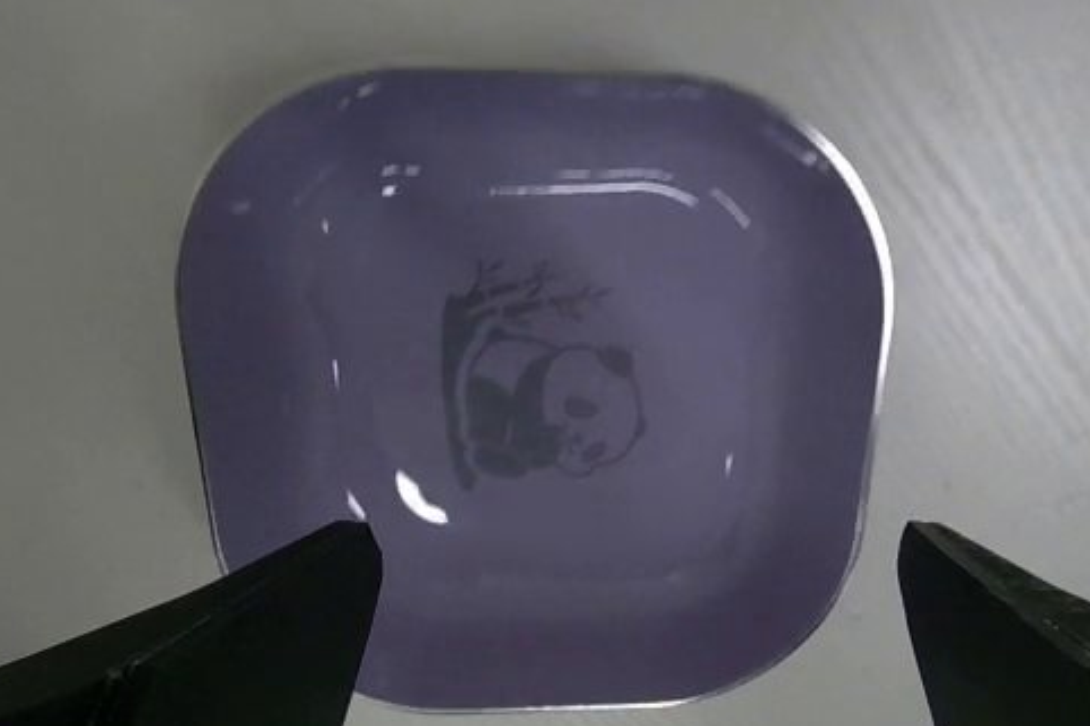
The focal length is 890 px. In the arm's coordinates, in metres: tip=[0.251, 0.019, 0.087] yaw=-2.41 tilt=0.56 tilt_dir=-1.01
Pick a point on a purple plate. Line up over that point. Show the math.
Purple plate: at (543, 324)
Spot straight below the gripper: (613, 408)
Error right in the image ≈ -0.016 m
Error up in the image ≈ 0.021 m
Image right, in the arm's axes = (cos(yaw), sin(yaw)) = (cos(-2.41), sin(-2.41)) = (-0.744, -0.668)
Image up, in the arm's axes = (-sin(yaw), cos(yaw)) = (0.668, -0.744)
Move = error right × image right + error up × image up = -0.016 × (-0.744, -0.668) + 0.021 × (0.668, -0.744) = (0.026, -0.005) m
Goal = tip + move = (0.251, 0.019) + (0.026, -0.005) = (0.277, 0.014) m
Distance to move = √(0.026² + (-0.005)²) = 0.026 m
Already lined up (within 0.02 m)? 0.026 ≥ 0.02, so no
